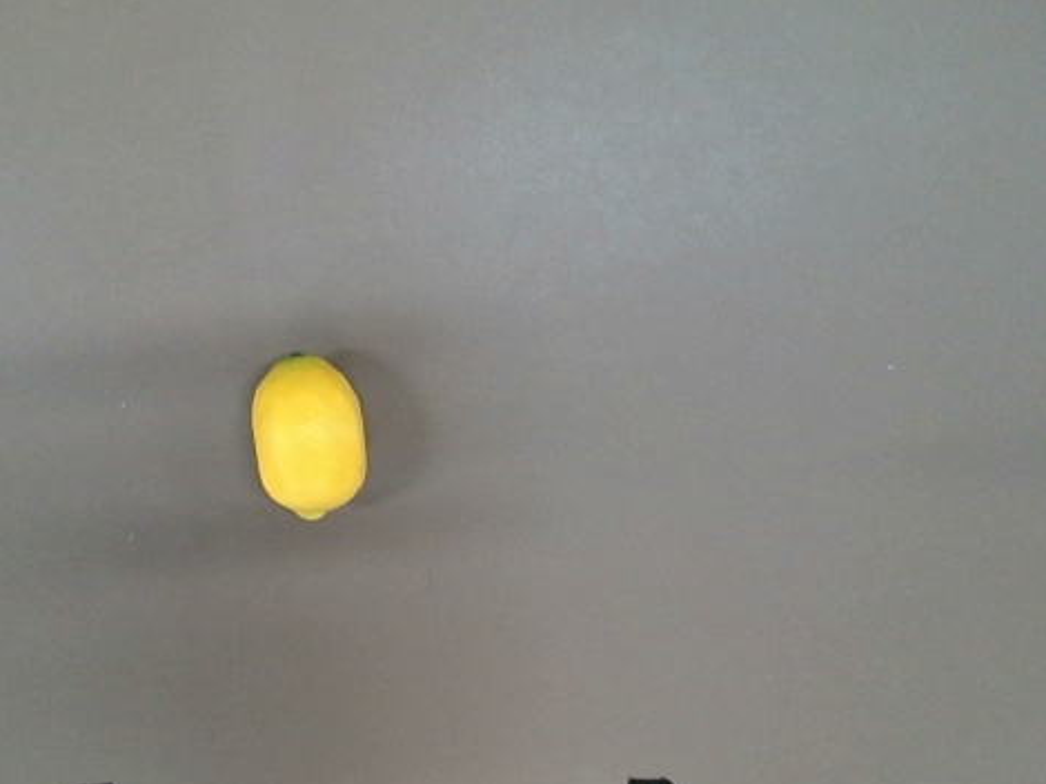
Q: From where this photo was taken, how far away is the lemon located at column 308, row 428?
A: 17.6 inches
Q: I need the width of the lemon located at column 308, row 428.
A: 2.2 inches
